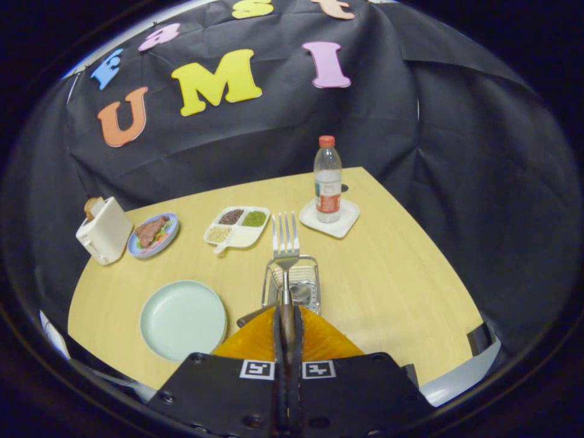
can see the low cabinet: No.
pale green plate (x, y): (183,319)
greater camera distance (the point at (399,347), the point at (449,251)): The point at (449,251).
